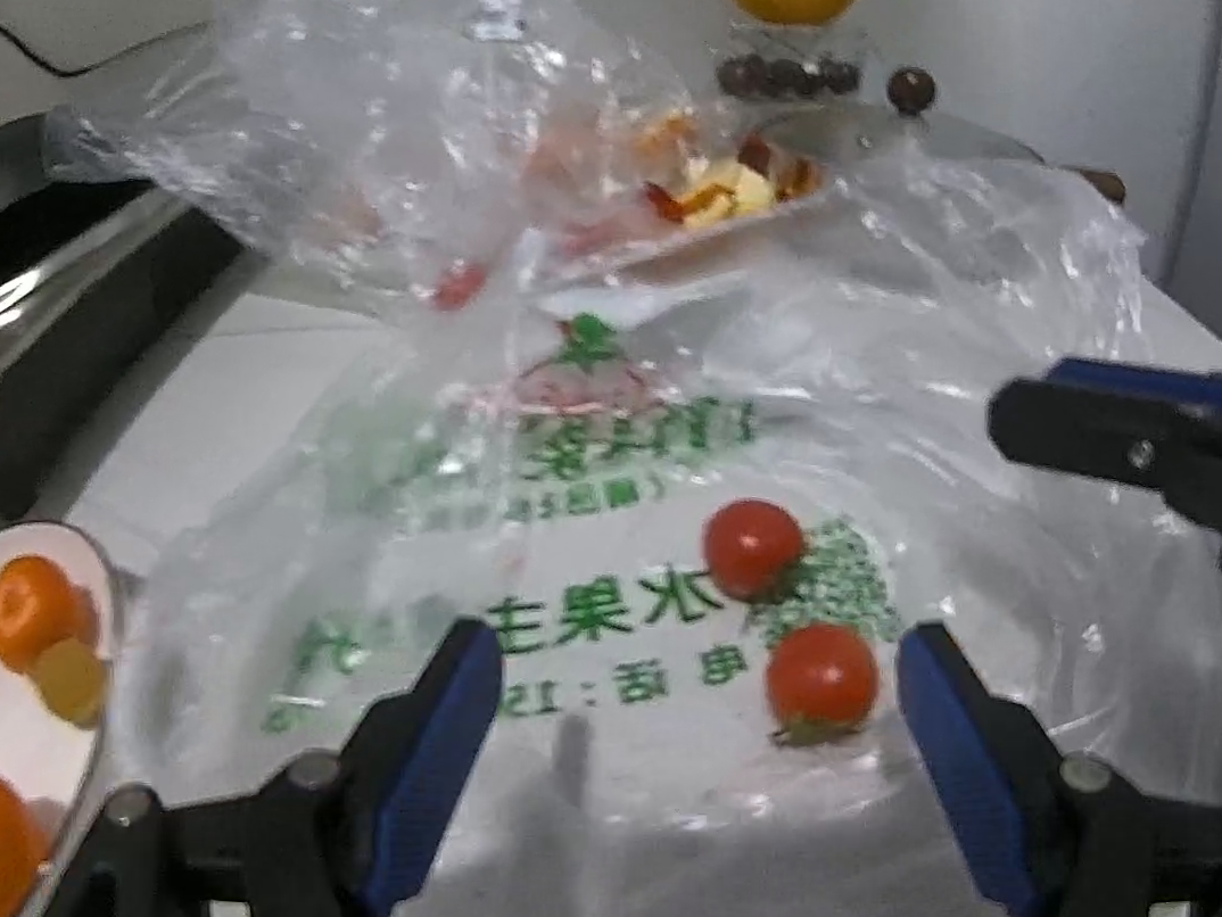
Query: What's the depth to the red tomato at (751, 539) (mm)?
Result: The red tomato at (751, 539) lies at roughly 187 mm from the camera.
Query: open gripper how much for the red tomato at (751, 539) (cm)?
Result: A grasp on the red tomato at (751, 539) requires a jaw opening of about 2.6 cm.
